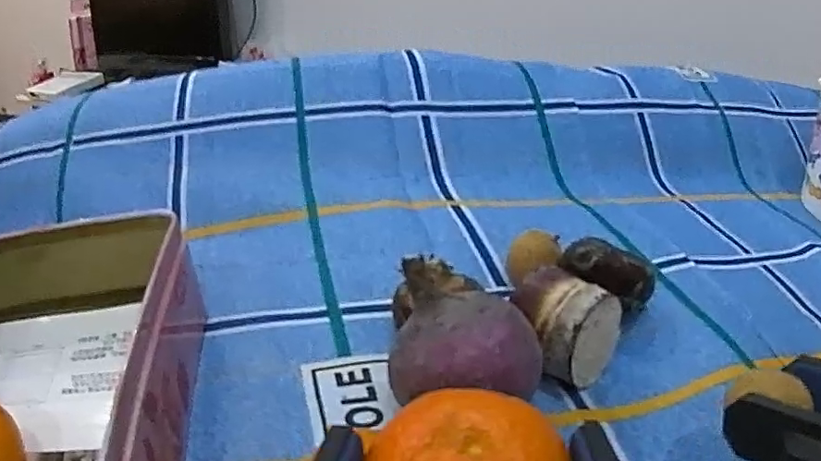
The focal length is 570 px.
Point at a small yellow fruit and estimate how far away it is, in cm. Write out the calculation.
Pixel: (533, 248)
Opposite edges: (504, 266), (558, 238)
Size in the image = √((558 - 504)² + (266 - 238)²) = 61 px
Physical size ≈ 2.8 cm
Depth = focal length × physical size / size in the image = 570 × 2.8 / 61 = 26.2 cm
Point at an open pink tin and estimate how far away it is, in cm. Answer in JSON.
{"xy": [158, 331], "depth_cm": 16.2}
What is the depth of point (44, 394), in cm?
17.8
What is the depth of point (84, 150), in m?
0.282
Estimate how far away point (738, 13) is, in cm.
102.5
